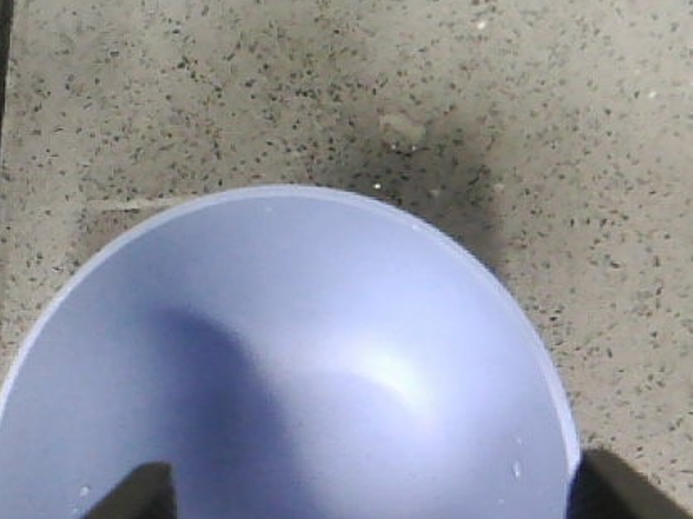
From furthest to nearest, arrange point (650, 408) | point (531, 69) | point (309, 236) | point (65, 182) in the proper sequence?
point (65, 182)
point (531, 69)
point (650, 408)
point (309, 236)

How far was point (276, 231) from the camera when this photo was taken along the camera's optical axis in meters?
0.227

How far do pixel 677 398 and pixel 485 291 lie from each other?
0.303 ft

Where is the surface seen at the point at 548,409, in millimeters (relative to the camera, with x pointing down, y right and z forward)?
(36, 48, 191)

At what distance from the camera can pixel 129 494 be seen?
0.100 metres

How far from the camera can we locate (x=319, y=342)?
262mm

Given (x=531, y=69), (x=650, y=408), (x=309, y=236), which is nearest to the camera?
(x=309, y=236)

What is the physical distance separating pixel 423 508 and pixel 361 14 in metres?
0.175

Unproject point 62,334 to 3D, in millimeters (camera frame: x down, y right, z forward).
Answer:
(21, -77, 225)

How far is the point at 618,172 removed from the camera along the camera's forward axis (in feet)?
0.879

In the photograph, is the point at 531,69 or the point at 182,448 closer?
the point at 182,448

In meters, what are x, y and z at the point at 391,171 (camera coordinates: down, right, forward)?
(-0.031, 0.016, 0.285)

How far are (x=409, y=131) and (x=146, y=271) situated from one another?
108 millimetres

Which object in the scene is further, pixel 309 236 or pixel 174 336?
pixel 174 336

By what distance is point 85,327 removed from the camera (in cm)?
23.1

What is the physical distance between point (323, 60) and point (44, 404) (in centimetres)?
15.3

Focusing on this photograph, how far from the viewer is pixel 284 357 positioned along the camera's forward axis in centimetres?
26.4

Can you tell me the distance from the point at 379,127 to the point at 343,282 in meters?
0.070

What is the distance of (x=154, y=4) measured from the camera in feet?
1.053

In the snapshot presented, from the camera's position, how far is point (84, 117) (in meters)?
0.315

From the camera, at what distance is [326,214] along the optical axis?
0.214 m

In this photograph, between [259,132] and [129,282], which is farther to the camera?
[259,132]

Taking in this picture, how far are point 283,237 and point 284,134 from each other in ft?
0.252
